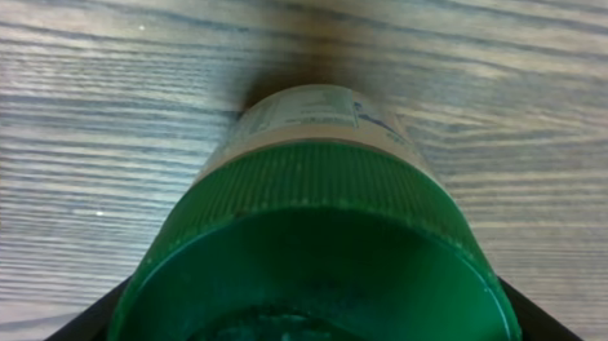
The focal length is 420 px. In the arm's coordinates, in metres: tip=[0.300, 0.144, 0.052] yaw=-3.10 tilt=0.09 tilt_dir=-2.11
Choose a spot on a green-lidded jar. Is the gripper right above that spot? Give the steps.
Green-lidded jar: pixel (315, 270)
Spot straight below the gripper: (320, 174)
Error right in the image: about -0.003 m
Error up in the image: about 0.023 m (measured parallel to the ground, though from here the point appears below the landing spot)
Image right, in the arm's axes = (cos(yaw), sin(yaw)) = (cos(-3.10), sin(-3.10)) = (-0.999, -0.042)
Image up, in the arm's axes = (-sin(yaw), cos(yaw)) = (0.042, -0.999)
Move = error right * image right + error up * image up = -0.003 * (-0.999, -0.042) + 0.023 * (0.042, -0.999) = (0.004, -0.023) m
Goal = tip + move = (0.300, 0.144) + (0.004, -0.023) = (0.304, 0.121) m
Distance to move = sqrt(0.004^2 + (-0.023)^2) = 0.023 m
Lined up (within 0.02 m)? 0.023 >= 0.02, so no
